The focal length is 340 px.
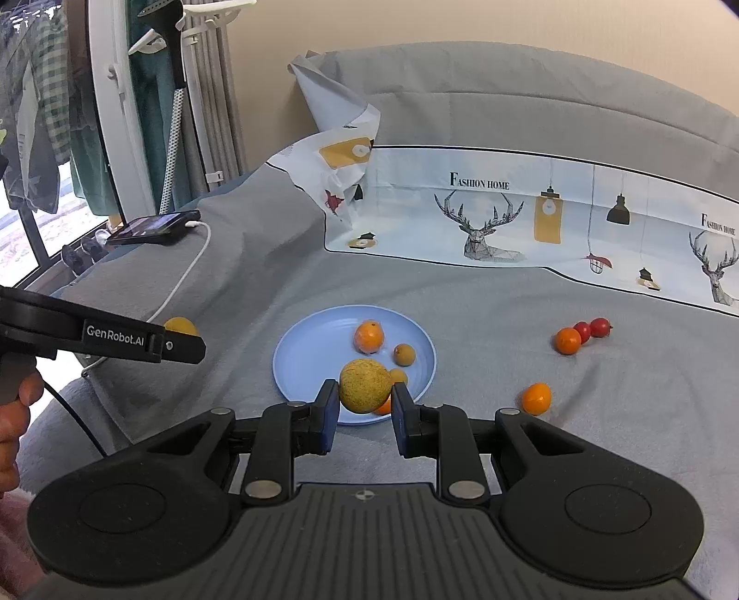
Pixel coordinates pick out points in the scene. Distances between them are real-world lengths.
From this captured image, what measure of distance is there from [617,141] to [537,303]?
40.8cm

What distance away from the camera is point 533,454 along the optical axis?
0.07m

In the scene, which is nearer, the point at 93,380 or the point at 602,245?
the point at 93,380

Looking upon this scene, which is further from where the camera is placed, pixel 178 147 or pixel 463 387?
pixel 178 147

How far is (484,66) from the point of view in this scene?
21.61 inches

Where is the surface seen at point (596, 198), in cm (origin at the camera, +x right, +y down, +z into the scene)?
(47.2, -22.6, 57.2)

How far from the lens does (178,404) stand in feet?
1.14

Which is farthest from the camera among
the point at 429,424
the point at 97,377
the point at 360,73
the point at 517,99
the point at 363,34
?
the point at 363,34

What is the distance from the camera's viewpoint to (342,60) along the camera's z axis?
641 millimetres

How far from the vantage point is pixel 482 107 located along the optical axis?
0.59 m

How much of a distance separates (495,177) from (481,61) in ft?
0.84

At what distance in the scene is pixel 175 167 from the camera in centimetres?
77.3

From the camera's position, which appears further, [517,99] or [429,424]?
[517,99]

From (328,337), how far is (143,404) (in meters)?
0.25

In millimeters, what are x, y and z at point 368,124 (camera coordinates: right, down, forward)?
(2, -373, 633)

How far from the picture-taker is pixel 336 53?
2.132ft

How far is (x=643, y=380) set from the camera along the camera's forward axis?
1.161ft

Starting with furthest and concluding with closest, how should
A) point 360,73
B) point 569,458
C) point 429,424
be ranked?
point 360,73 > point 429,424 > point 569,458

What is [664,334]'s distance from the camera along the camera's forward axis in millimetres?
412

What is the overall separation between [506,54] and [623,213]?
40.6 cm

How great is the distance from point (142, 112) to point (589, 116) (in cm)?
115.5

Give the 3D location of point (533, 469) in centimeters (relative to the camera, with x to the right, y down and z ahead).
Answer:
(3.4, 3.3, 6.0)

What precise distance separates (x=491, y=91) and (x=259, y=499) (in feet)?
2.45
